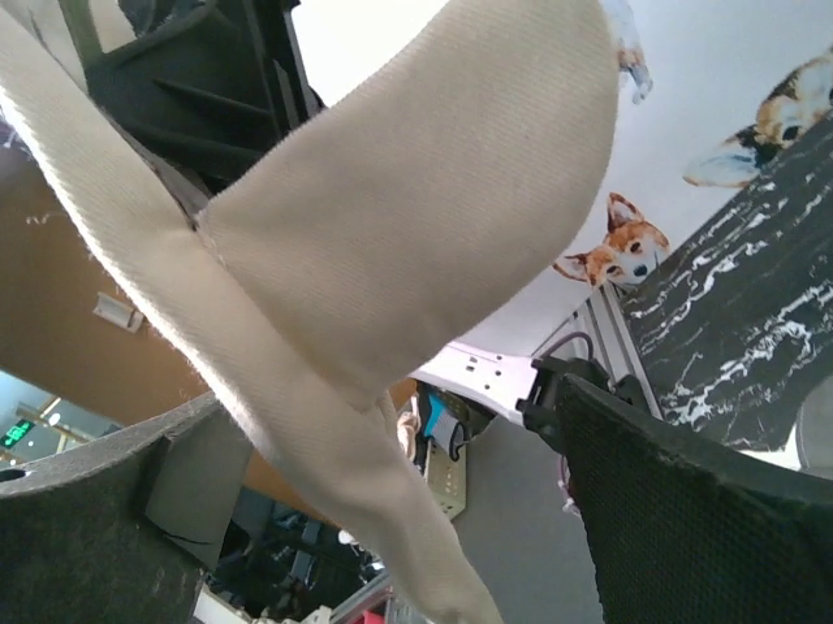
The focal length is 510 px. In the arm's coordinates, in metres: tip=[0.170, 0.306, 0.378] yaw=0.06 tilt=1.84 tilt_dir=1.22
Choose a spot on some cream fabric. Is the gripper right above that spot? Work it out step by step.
Cream fabric: pixel (391, 221)
Spot straight below the gripper: right of the image
Error right in the image ≈ 0.044 m (as if seen from straight overhead; perspective puts the point's pixel left of the landing spot)
Error up in the image ≈ -0.041 m
Image right, in the arm's axes = (cos(yaw), sin(yaw)) = (cos(0.06), sin(0.06)) = (0.998, 0.060)
Image up, in the arm's axes = (-sin(yaw), cos(yaw)) = (-0.060, 0.998)
Move = error right * image right + error up * image up = 0.044 * (0.998, 0.060) + (-0.041) * (-0.060, 0.998) = (0.046, -0.038) m
Goal = tip + move = (0.170, 0.306) + (0.046, -0.038) = (0.216, 0.268) m
Length of the move = sqrt(0.046^2 + (-0.038)^2) = 0.060 m
Lined up (within 0.02 m)? 0.060 >= 0.02, so no
